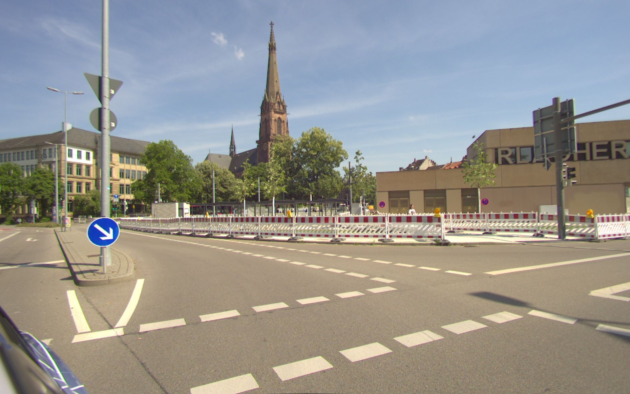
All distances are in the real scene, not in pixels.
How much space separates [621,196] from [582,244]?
61.0 feet

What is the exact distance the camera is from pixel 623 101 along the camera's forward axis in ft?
41.1

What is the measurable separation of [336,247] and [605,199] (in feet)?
81.4

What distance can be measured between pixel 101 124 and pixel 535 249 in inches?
504

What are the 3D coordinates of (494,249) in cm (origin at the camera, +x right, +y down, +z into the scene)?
(598, 168, 1061)

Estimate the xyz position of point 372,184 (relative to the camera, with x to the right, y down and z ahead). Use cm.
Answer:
(445, -80, 2344)

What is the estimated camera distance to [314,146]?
74.8m

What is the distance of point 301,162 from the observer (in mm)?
76196

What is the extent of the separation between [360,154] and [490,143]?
1196 centimetres

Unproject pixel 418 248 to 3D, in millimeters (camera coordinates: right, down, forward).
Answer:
(3776, 1768, 11364)

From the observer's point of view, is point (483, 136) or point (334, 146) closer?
point (483, 136)

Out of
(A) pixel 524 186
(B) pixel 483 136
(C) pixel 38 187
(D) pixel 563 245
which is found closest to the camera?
(D) pixel 563 245

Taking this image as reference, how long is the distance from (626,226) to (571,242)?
414 cm

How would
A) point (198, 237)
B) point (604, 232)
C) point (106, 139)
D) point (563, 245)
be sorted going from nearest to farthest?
point (106, 139)
point (563, 245)
point (604, 232)
point (198, 237)

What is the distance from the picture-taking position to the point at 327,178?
250ft

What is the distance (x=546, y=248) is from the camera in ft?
35.0

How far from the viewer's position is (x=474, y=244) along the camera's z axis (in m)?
12.7

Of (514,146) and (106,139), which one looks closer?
(106,139)

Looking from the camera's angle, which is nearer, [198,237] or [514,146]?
[198,237]

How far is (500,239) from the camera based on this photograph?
43.4 ft

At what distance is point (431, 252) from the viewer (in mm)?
9814

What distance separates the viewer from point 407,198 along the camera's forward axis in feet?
95.3

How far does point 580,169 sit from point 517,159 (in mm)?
4320
